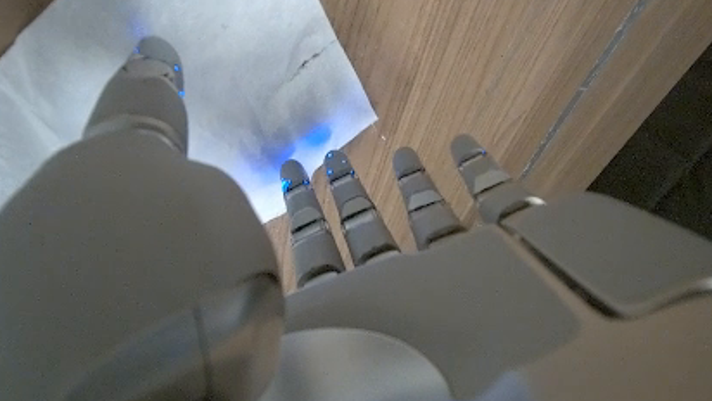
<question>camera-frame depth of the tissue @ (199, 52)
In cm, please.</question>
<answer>14.8 cm</answer>
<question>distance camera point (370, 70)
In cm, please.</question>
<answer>21.0 cm</answer>
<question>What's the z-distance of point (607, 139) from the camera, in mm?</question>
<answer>533 mm</answer>
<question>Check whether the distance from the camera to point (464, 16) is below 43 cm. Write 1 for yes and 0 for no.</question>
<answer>1</answer>
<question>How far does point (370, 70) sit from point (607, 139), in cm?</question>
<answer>45.9 cm</answer>
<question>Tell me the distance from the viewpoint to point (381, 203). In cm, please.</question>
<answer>31.8 cm</answer>
